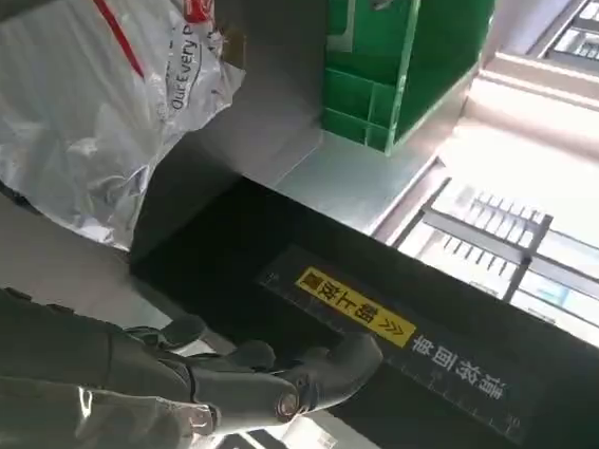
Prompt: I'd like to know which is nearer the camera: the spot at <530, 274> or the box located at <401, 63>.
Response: the box located at <401, 63>

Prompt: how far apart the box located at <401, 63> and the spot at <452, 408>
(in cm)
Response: roughly 31.0 centimetres

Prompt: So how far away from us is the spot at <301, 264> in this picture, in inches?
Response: roughly 14.0 inches

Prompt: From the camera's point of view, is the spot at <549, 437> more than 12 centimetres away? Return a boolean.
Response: true

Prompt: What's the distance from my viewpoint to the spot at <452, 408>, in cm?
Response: roughly 28.3 centimetres

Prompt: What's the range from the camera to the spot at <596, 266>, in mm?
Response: roughly 3566 millimetres

